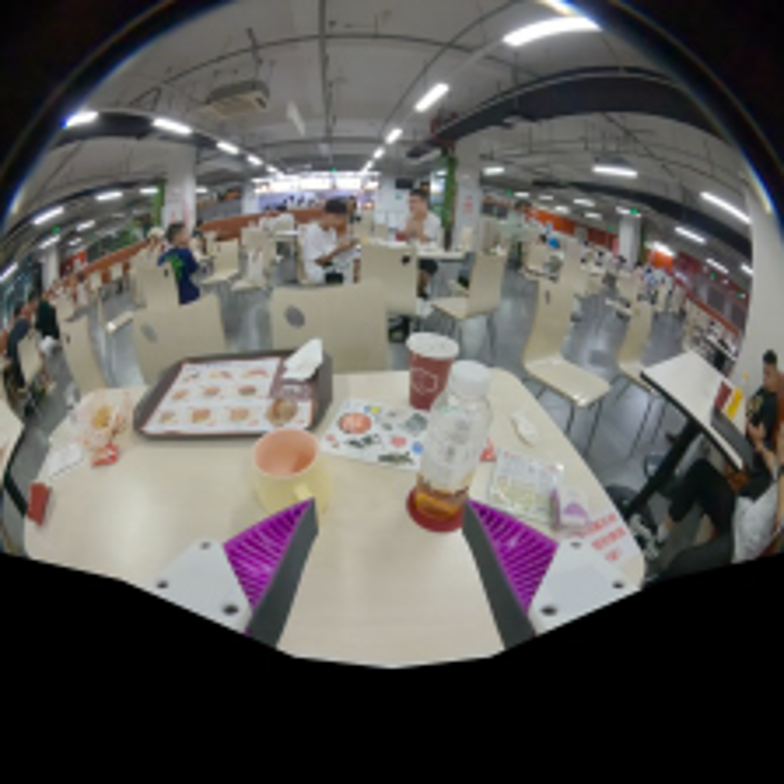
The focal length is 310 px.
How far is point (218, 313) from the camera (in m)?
0.783
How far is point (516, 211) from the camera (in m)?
6.420
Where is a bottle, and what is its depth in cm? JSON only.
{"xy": [456, 439], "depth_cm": 28.8}
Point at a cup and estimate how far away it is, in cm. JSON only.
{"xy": [435, 358], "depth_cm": 49.9}
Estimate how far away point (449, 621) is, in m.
0.253
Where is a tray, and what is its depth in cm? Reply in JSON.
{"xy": [320, 386], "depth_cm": 56.4}
